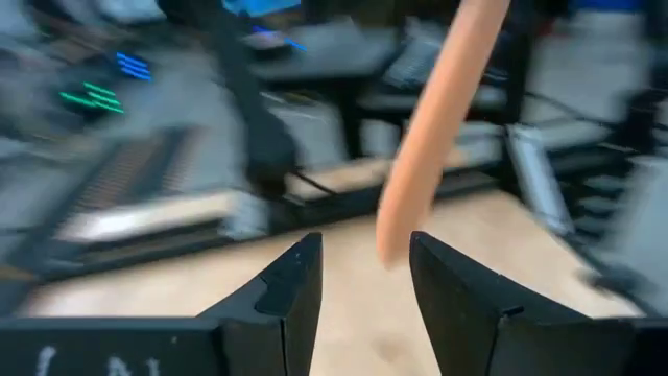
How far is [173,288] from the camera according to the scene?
44.8cm

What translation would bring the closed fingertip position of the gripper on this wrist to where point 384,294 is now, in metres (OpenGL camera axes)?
(0.045, -0.099, -0.282)

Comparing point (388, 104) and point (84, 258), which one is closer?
point (84, 258)

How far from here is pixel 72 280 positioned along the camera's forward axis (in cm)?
49.1

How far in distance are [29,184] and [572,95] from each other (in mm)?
4305

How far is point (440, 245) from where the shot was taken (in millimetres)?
90

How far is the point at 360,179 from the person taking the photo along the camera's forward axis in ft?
1.865

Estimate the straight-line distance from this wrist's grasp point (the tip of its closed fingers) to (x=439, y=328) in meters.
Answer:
0.034

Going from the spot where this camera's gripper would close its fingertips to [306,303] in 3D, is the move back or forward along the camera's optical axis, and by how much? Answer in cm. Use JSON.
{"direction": "back", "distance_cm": 3.4}

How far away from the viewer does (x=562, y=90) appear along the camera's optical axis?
96.25 inches

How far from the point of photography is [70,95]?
3615mm

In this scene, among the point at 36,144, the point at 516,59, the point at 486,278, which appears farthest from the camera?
the point at 36,144

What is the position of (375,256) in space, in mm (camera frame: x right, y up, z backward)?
(50, -84, -442)

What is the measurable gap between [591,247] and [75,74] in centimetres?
470.2

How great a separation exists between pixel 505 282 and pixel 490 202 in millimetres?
468

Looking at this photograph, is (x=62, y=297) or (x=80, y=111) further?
(x=80, y=111)

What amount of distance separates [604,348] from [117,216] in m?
0.700

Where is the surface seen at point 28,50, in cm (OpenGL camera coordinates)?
(-307.1, 140.4, -333.8)

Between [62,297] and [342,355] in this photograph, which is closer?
[342,355]

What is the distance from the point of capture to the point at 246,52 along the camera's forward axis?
0.441m

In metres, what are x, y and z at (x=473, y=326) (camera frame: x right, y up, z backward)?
(0.027, -0.027, -0.066)

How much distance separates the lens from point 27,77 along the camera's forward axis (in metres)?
3.400

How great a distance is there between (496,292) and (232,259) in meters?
0.457

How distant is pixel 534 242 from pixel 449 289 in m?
0.411

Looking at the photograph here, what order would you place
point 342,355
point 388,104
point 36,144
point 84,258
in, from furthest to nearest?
1. point 36,144
2. point 388,104
3. point 84,258
4. point 342,355

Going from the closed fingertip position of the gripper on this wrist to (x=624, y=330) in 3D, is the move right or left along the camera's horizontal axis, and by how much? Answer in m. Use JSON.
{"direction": "right", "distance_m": 0.020}

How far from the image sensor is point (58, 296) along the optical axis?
46.7 centimetres
